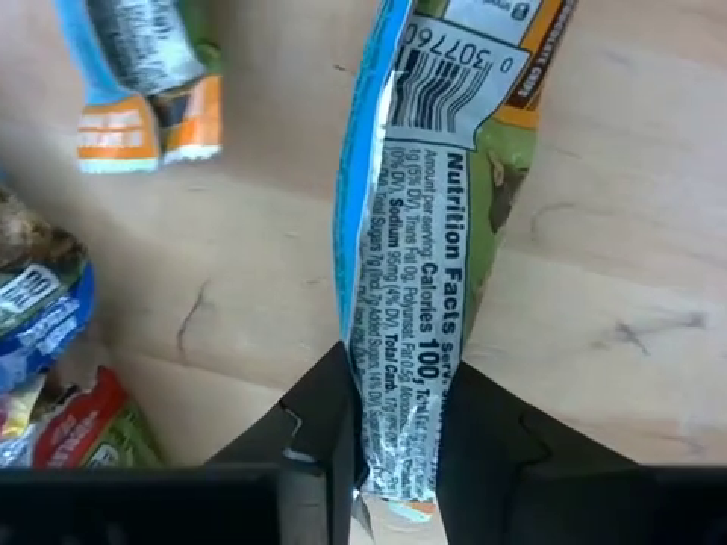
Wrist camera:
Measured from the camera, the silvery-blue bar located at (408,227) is 0.074 m away.
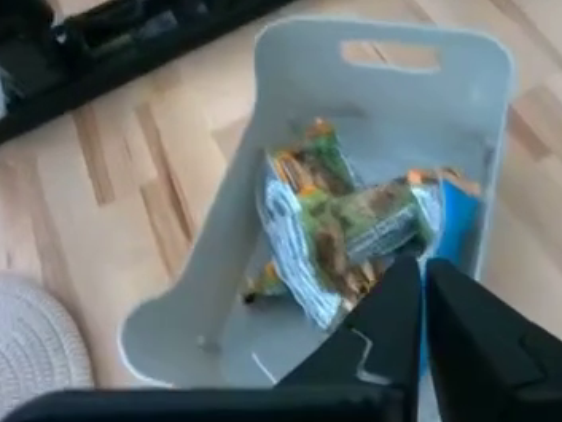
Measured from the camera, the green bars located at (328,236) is 0.257 m away.
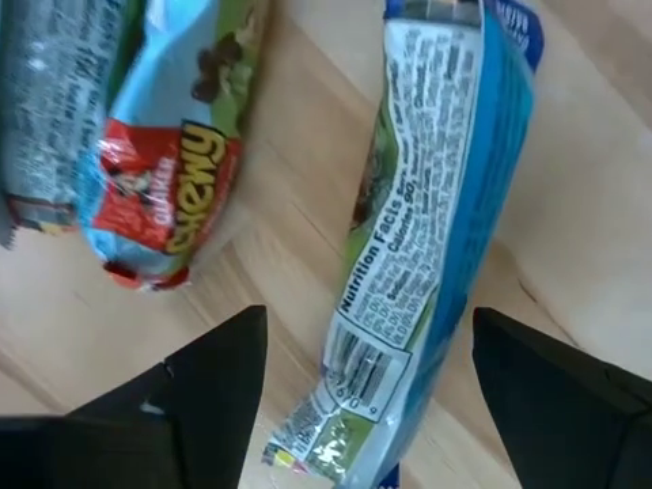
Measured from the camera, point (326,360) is 0.104 m away.
